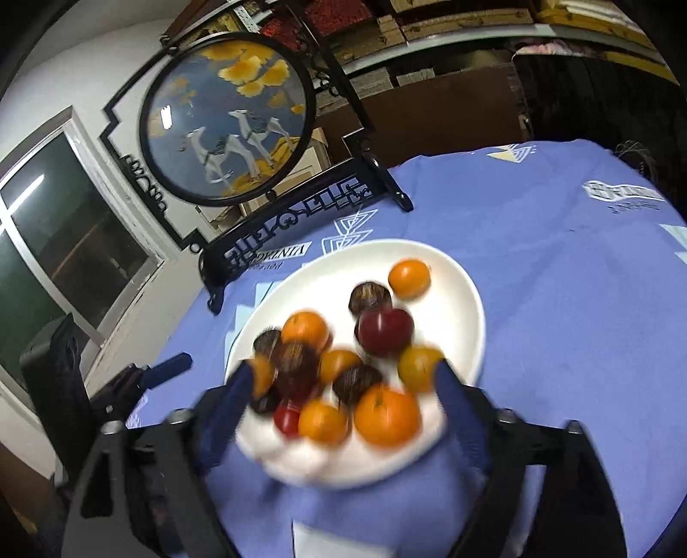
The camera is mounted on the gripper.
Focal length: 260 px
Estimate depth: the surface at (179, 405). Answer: Its depth is about 30.7 cm.
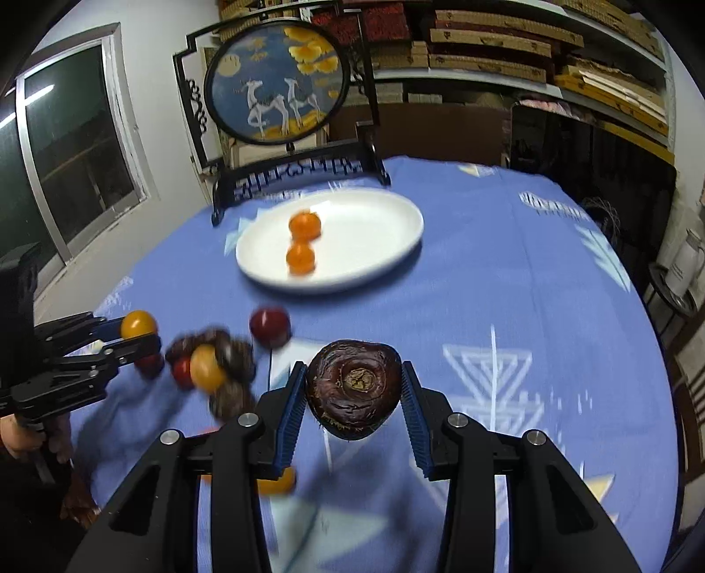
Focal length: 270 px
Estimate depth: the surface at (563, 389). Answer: Its depth is about 17.6 cm.
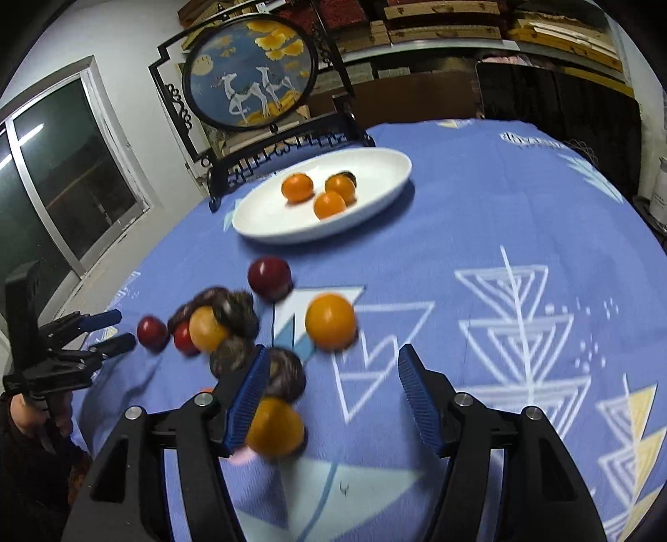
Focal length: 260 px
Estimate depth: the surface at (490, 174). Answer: Its depth is about 28.6 cm.
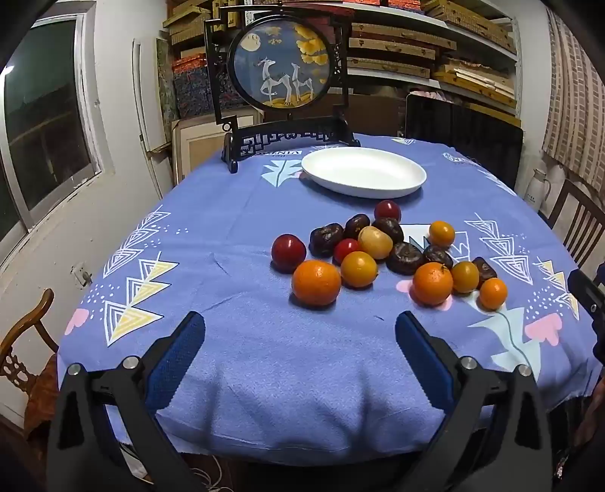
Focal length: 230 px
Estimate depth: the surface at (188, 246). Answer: Its depth is about 30.2 cm.
